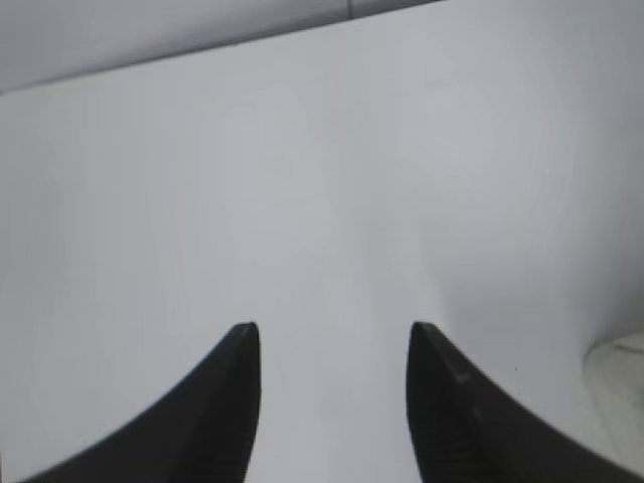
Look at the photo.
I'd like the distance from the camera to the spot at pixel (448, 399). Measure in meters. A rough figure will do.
Close to 0.09 meters.
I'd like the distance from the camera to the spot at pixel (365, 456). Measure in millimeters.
It's about 403 millimeters away.
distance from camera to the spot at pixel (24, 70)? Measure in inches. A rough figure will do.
It's about 19 inches away.
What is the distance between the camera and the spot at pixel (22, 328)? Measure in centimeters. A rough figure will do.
The camera is 45 centimeters from the spot at pixel (22, 328).
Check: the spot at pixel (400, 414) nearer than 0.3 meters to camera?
no
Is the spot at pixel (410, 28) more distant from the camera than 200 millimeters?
yes
